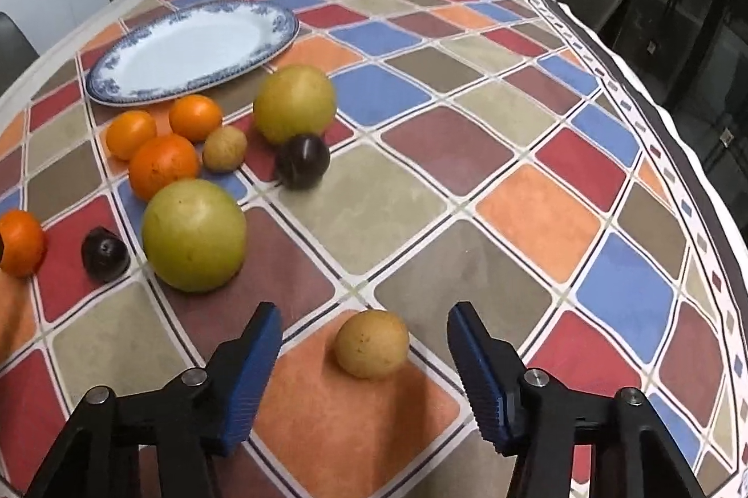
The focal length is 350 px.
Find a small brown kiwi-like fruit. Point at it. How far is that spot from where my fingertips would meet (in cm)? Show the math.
Where the fingertips would meet: pixel (367, 311), depth: about 12.9 cm
Small brown kiwi-like fruit: pixel (371, 342), depth: about 12.1 cm
Forward = object depth - fingertip depth = 12.1 - 12.9 = -0.8 cm
Right of the fingertips: about 0.1 cm
Down from the fingertips: about 0.9 cm
Distance = sqrt(forward^2 + right^2 + down^2) = sqrt((-0.8)^2 + 0.1^2 + 0.9^2) = 1.2 cm
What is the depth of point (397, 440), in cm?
11.8
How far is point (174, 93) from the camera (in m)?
0.223
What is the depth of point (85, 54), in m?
0.309
